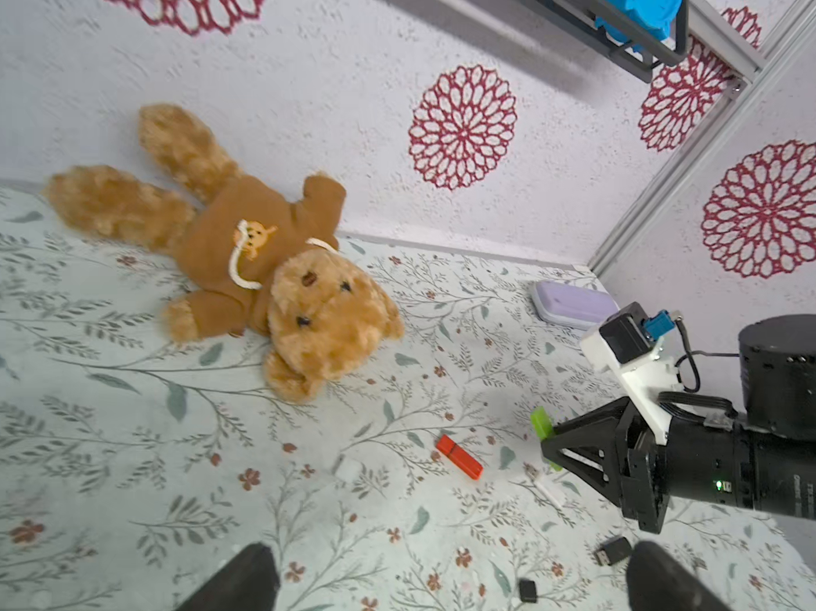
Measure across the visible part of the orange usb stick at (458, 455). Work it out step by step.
Actual span ≈ 5.5 cm
Edge pixels: (439, 440), (480, 474)
Span in pixels = √((480 − 439)² + (474 − 440)²) = 53 px
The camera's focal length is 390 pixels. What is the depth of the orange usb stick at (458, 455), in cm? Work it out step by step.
Distance = focal length × actual span / span in pixels = 390 × 5.5 / 53 = 40.5 cm
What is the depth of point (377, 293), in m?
0.394
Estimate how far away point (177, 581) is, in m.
0.266
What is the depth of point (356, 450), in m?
0.377
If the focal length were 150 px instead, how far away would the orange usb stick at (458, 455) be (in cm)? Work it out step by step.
Distance = focal length × actual span / span in pixels = 150 × 5.5 / 53 = 15.6 cm
